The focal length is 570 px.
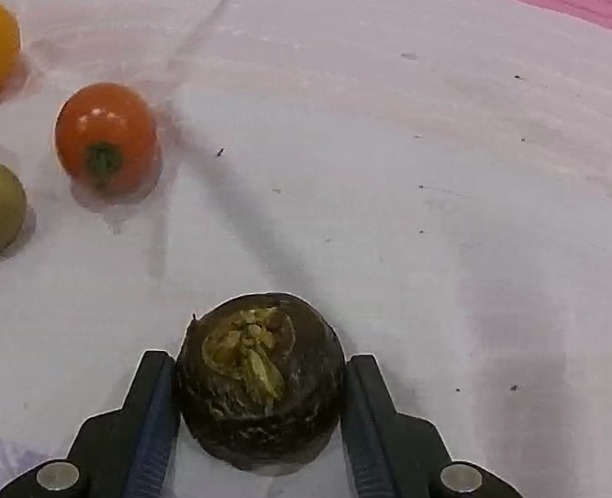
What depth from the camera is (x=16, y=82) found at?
18.5 cm

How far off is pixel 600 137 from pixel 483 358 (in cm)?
10.9

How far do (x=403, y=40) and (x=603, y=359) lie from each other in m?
0.14

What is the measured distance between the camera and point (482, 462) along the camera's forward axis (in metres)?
0.12

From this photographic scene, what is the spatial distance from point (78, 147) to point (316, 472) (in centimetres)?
10.0

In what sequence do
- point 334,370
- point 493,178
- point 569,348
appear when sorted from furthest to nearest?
point 493,178 → point 569,348 → point 334,370

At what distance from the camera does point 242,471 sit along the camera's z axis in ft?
0.38

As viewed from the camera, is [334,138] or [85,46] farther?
[85,46]

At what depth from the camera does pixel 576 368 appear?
13.4 centimetres

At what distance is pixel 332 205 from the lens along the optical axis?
0.516 ft

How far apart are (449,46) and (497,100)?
35 millimetres

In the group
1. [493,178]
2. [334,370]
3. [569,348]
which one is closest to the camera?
[334,370]

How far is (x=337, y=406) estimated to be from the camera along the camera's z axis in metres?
0.12

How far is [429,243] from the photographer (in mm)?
153

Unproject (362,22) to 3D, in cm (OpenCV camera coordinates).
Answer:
(2.4, -9.1, 21.6)

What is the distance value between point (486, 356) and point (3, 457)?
119 millimetres

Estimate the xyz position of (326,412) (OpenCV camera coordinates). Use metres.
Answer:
(0.004, 0.033, 0.111)

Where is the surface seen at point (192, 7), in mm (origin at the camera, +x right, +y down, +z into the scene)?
(-45, -98, 213)

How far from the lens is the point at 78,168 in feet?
0.46

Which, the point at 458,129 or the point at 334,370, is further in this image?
the point at 458,129

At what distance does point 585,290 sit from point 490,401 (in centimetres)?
4.7

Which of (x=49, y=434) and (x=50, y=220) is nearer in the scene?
(x=49, y=434)

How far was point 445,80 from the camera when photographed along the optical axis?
19.8 cm
